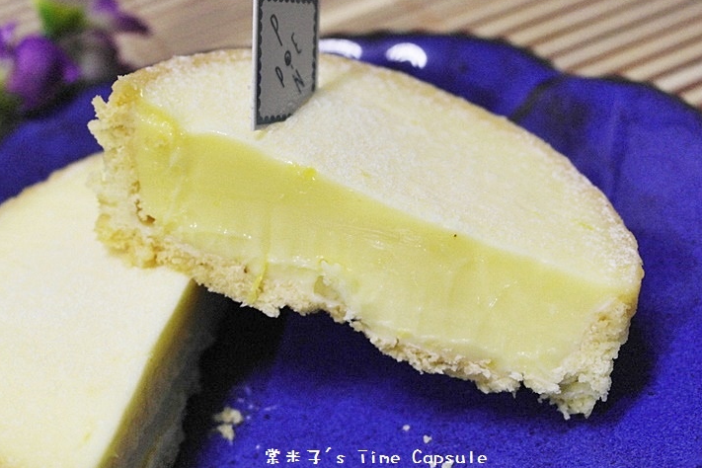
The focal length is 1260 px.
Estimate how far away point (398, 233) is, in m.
0.180
